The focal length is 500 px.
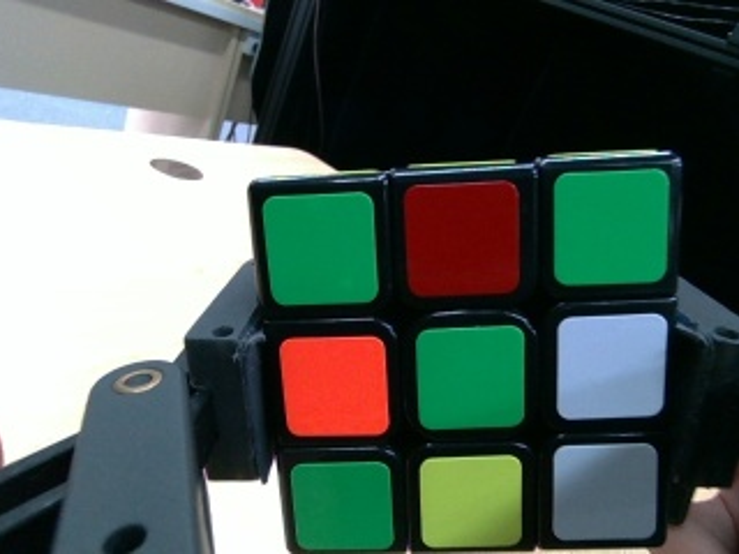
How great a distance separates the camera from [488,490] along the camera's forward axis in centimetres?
7.7

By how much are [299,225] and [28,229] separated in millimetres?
313

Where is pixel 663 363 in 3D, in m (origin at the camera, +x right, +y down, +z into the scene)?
(0.042, 0.012, 0.070)

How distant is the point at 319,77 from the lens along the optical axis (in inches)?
57.94

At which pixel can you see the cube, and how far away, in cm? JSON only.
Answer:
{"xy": [467, 365], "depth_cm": 7.4}

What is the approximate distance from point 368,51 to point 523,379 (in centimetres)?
147.2

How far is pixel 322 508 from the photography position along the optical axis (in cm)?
8.0

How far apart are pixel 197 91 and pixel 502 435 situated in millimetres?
1907

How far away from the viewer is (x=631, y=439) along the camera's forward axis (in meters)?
0.073

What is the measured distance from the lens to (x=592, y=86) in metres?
1.099

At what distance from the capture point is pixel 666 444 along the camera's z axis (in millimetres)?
73

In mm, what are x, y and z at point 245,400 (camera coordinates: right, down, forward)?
(-18, 18, 74)

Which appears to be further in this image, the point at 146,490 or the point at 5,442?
the point at 5,442

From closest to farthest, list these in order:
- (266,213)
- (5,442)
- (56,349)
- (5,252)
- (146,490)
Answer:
1. (146,490)
2. (266,213)
3. (5,442)
4. (56,349)
5. (5,252)

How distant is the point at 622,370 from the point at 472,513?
3.2 cm

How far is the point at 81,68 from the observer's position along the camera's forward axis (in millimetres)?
1456

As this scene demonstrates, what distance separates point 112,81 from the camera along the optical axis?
1.538 metres

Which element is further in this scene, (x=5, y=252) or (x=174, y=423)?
(x=5, y=252)
